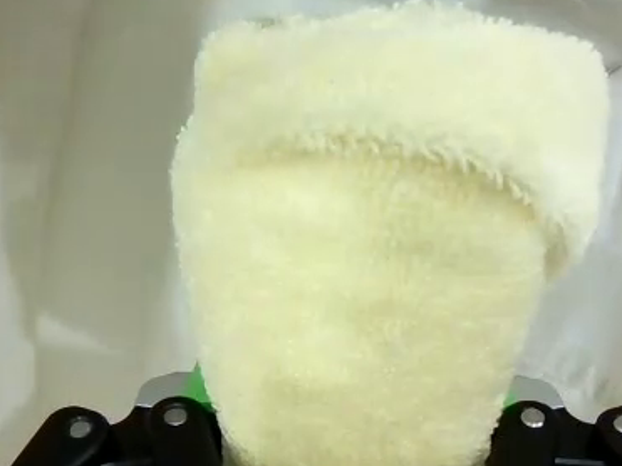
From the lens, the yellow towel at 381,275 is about 88 millimeters away.
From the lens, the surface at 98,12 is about 183 millimeters away.
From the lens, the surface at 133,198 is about 214 millimeters away.
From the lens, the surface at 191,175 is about 91 millimeters away.
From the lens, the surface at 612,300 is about 204 millimeters away.
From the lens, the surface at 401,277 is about 87 millimeters away.
